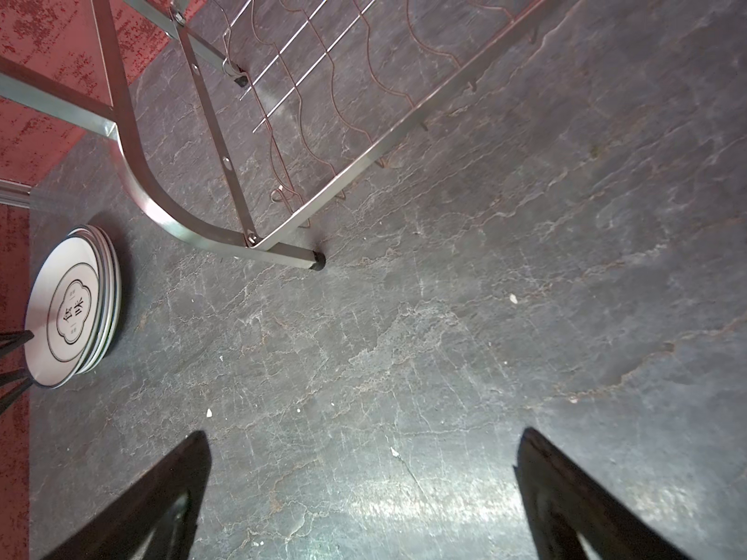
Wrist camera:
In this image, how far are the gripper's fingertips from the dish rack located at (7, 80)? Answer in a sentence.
The Euclidean distance from the gripper fingertips to the dish rack located at (7, 80) is 21.5 centimeters.
